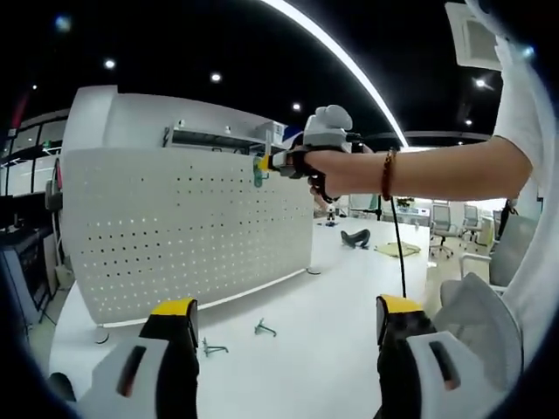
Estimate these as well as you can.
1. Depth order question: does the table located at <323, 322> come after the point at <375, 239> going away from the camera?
No
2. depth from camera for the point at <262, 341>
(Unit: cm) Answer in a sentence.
From the viewpoint of this photo, the point at <262, 341> is 29.4 cm away.
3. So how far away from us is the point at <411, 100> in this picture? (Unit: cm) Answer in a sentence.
In camera coordinates, the point at <411, 100> has a depth of 254.6 cm.
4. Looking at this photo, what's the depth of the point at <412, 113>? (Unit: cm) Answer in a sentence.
The camera sees the point at <412, 113> at a depth of 297.8 cm.
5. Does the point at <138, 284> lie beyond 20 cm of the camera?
Yes
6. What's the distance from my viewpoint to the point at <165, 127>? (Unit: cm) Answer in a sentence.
The point at <165, 127> appears at a camera distance of 210.2 cm.
